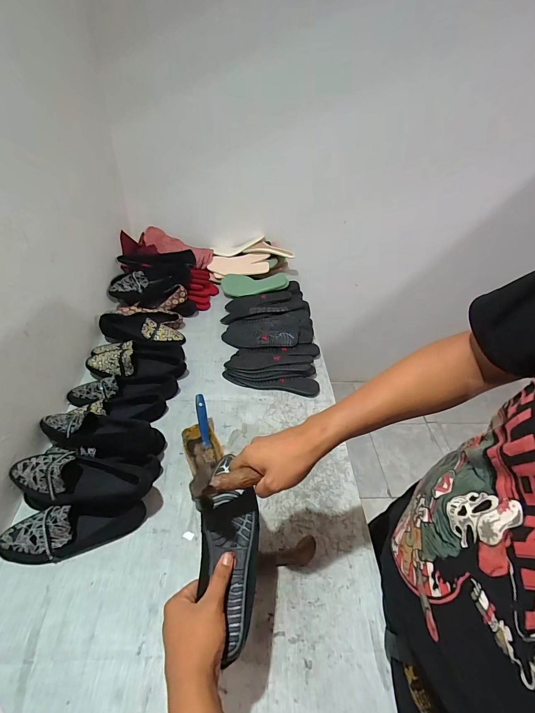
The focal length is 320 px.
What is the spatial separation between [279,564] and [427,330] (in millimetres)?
1702

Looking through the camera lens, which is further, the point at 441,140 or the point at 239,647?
the point at 441,140

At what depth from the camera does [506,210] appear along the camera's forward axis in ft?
4.910

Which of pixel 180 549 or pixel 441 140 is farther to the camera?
pixel 441 140

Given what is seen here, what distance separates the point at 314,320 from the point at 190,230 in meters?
0.813

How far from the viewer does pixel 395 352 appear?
1963 millimetres

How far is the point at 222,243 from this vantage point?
1430mm

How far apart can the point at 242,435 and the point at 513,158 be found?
4.962 feet

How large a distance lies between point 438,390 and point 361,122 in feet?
3.204

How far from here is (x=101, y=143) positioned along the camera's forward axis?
1.071 meters

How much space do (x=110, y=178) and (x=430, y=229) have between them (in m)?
1.368

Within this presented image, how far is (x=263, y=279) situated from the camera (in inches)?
48.65

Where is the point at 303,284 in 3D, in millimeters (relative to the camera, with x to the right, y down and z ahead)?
(183, -369, 1642)

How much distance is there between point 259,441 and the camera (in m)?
0.442

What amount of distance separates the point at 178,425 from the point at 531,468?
27.79 inches

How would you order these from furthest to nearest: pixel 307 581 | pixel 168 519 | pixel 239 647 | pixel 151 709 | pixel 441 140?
pixel 441 140 > pixel 168 519 > pixel 307 581 > pixel 151 709 > pixel 239 647

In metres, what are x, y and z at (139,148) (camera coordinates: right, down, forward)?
(-0.413, -0.674, 1.042)

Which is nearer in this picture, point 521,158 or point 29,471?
point 29,471

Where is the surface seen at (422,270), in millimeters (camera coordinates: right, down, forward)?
(803, -446, 1668)

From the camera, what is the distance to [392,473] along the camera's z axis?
1.585 meters

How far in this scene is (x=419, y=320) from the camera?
187.4 cm

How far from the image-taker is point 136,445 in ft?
2.228

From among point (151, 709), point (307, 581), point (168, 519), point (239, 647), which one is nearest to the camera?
point (239, 647)
